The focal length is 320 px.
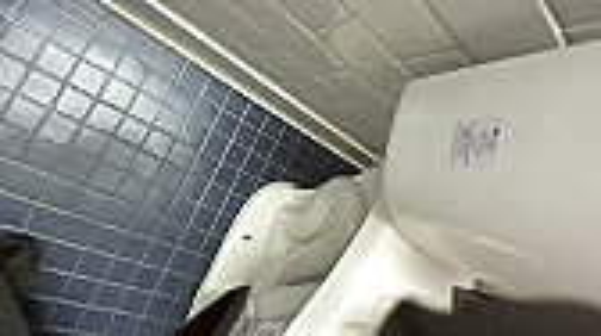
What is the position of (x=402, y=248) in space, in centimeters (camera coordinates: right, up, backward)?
(14.1, -9.5, -42.4)

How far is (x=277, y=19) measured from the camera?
1.423ft

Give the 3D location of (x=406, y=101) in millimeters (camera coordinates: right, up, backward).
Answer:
(125, 85, -363)

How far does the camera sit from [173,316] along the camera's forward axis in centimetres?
69.7

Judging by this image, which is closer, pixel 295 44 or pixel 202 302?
pixel 295 44

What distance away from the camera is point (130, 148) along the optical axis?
2.029 ft

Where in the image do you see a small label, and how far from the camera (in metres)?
(474, 144), 0.277 metres

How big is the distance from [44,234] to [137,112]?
27.0cm

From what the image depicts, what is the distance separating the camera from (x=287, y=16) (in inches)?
16.39

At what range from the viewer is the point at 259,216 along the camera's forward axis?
73.3 centimetres

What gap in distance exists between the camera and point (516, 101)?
0.843 feet

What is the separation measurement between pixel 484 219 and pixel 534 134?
7.8 centimetres

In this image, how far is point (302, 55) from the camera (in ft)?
1.632

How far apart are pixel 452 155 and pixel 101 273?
64.3cm

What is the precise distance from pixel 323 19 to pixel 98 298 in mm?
639

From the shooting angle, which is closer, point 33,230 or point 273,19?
point 273,19

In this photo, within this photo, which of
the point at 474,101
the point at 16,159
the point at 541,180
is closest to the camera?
the point at 541,180

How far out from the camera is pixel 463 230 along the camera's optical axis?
292 millimetres
